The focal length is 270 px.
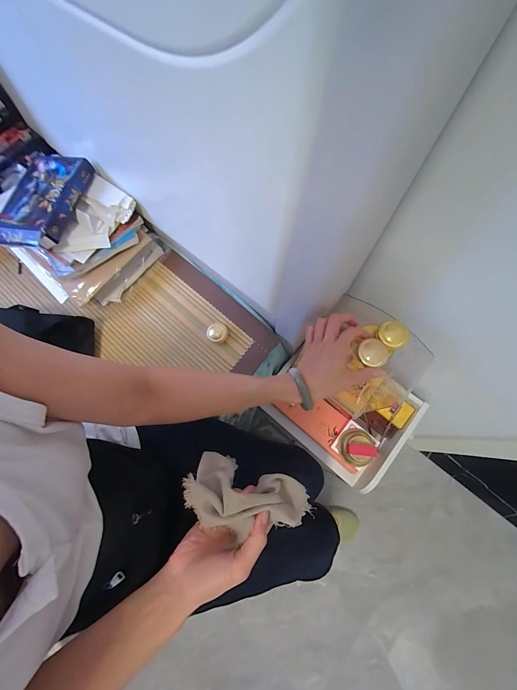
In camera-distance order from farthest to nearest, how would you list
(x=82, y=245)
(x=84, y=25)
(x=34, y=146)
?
(x=34, y=146), (x=82, y=245), (x=84, y=25)

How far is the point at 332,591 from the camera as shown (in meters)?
0.852

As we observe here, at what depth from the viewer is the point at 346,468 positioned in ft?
2.132

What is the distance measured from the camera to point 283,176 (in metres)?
0.575

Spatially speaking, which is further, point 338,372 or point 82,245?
point 82,245

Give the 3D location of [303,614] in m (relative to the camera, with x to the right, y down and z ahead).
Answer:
(0.139, 0.840, 0.840)

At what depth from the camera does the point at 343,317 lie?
0.415 metres

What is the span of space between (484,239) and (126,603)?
2.186ft

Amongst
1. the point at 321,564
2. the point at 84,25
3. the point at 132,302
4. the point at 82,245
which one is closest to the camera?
the point at 84,25

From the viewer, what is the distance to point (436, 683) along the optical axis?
2.527ft

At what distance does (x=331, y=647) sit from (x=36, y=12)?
158.0 centimetres

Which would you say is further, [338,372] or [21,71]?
[21,71]

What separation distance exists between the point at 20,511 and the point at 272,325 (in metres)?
0.496

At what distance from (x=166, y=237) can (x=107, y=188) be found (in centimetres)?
16.9

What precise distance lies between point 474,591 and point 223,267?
4.205 feet

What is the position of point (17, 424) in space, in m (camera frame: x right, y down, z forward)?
(-0.196, 0.064, 0.219)

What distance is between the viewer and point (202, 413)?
38.1cm

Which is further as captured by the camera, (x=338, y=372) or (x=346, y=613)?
(x=346, y=613)

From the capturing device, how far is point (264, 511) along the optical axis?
0.307 metres

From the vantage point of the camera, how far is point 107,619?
280 mm

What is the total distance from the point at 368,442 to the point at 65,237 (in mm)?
790

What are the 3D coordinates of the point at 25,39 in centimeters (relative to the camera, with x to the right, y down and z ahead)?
(-43.6, -57.1, 50.4)

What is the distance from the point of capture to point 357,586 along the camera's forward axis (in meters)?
0.852
